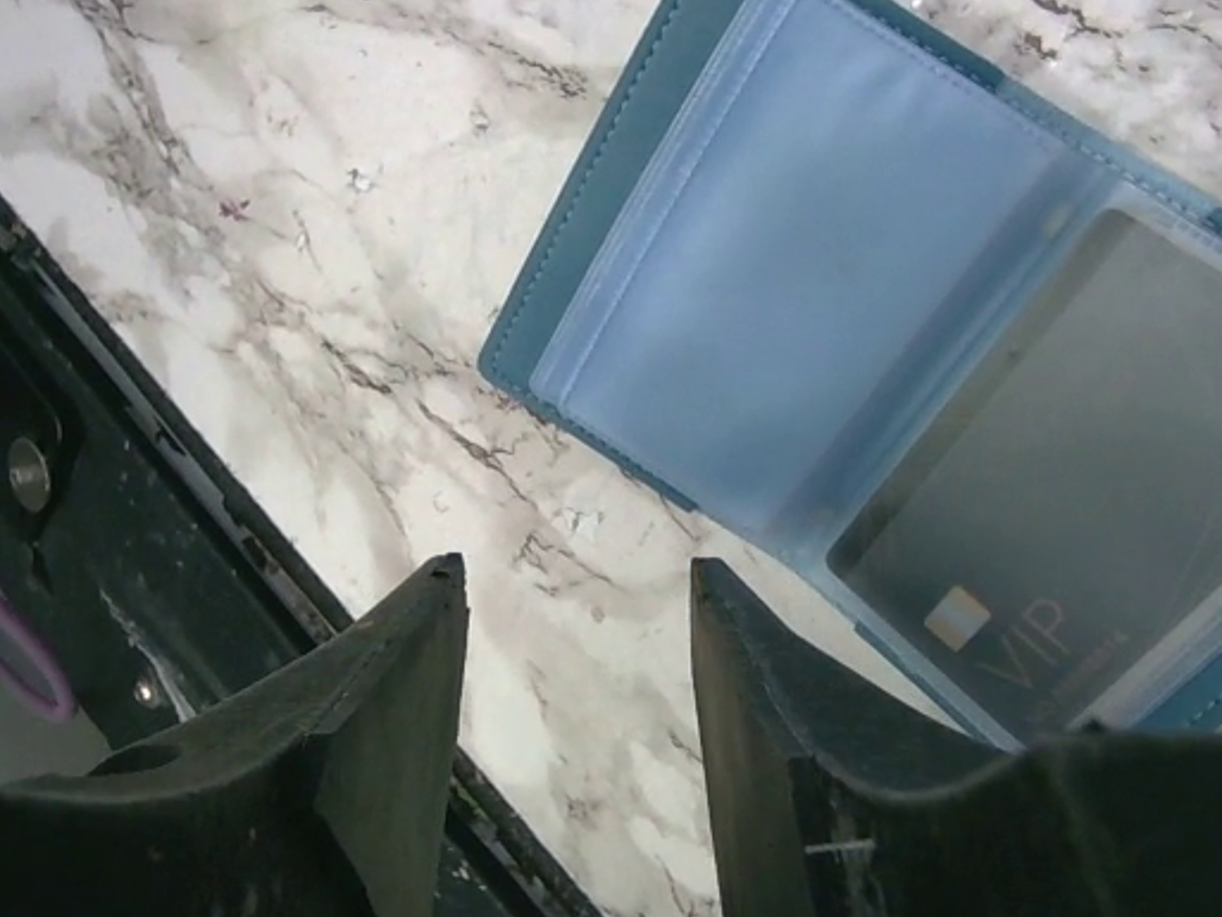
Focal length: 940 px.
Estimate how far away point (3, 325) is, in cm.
37.6
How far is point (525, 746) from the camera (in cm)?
26.2
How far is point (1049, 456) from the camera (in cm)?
16.6
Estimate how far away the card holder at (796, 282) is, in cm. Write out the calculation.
Real span: about 9.9 cm
Edge pixels: (832, 600), (1109, 141)
Span in the image = sqrt((1109 - 832)^2 + (600 - 141)^2) = 536 px
Distance from the camera = focal length * real span / span in the image = 940 * 9.9 / 536 = 17.4 cm
